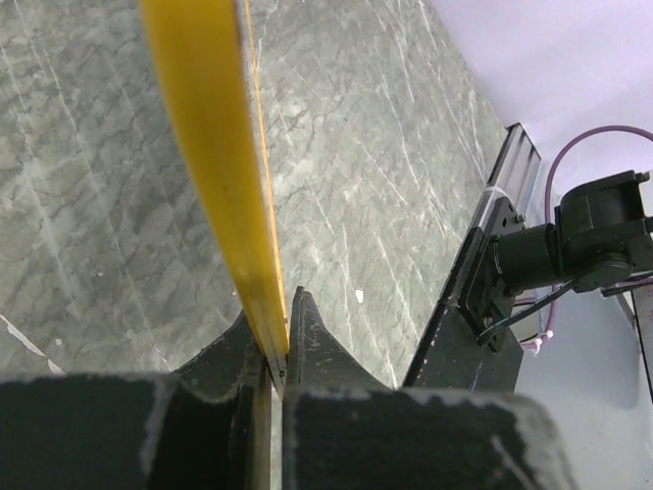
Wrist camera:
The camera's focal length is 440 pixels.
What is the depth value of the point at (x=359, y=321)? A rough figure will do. The depth is 13 inches.
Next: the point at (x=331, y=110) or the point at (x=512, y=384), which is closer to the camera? The point at (x=331, y=110) sits closer.
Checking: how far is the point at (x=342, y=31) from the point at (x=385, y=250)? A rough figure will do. Straight line: 8 inches.
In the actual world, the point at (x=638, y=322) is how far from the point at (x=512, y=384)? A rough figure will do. Best guess: 20 inches.
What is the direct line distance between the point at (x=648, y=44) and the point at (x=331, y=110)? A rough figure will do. roughly 18 inches
